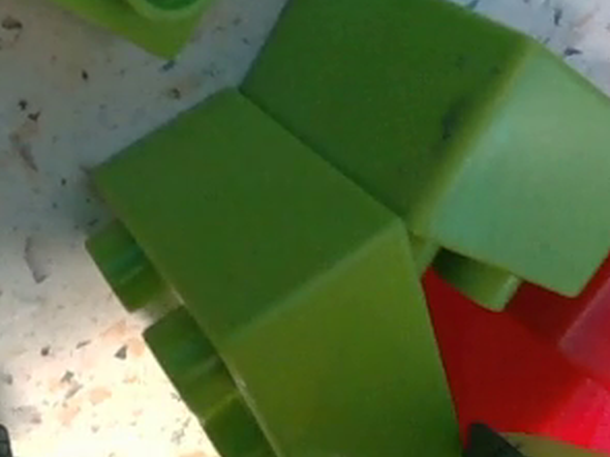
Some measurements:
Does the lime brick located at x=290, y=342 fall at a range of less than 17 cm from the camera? yep
